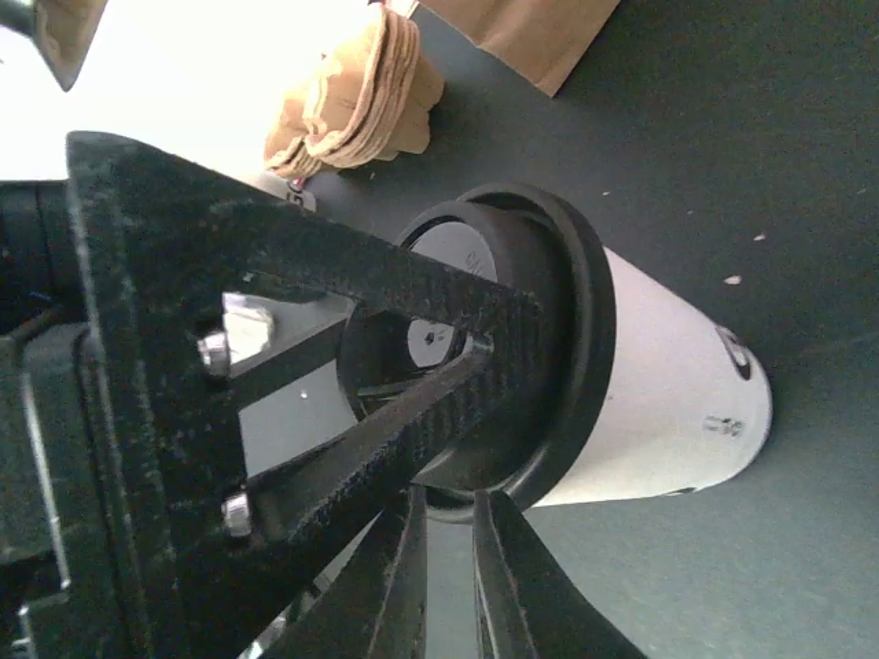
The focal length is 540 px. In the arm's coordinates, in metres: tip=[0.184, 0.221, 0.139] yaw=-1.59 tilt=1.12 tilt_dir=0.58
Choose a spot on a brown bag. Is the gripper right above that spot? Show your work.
Brown bag: at (539, 37)
Where the gripper would land: (449, 518)
Error right in the image ≈ -0.043 m, ignoring height (the point only appears right of the landing spot because of the viewpoint)
Error up in the image ≈ 0.237 m
Image right, in the arm's axes = (cos(yaw), sin(yaw)) = (cos(-1.59), sin(-1.59)) = (-0.019, -1.000)
Image up, in the arm's axes = (-sin(yaw), cos(yaw)) = (1.000, -0.019)
Move = error right · image right + error up · image up = -0.043 · (-0.019, -1.000) + 0.237 · (1.000, -0.019) = (0.238, 0.038) m
New position = tip + move = (0.184, 0.221) + (0.238, 0.038) = (0.422, 0.259) m
Length of the move = √(0.238² + 0.038²) = 0.241 m
Lined up (within 0.02 m)? 0.241 ≥ 0.02, so no
